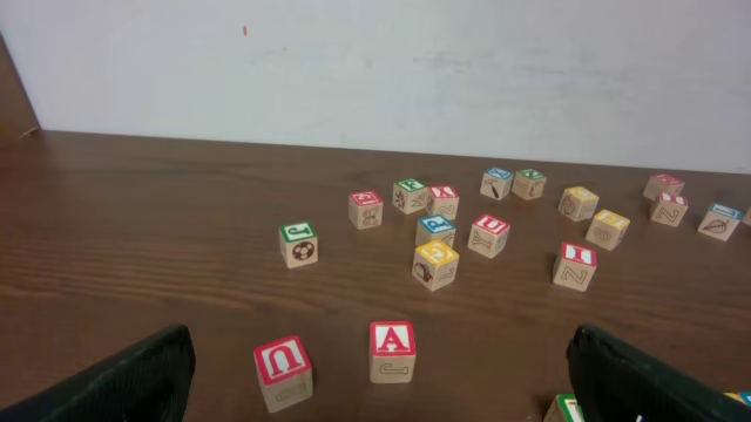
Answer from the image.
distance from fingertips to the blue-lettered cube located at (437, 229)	28.9 cm
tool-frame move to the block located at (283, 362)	left 6.0 cm, down 12.1 cm, forward 10.4 cm
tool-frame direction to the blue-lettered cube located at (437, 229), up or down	down
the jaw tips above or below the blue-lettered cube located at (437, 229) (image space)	below
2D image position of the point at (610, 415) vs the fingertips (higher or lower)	lower
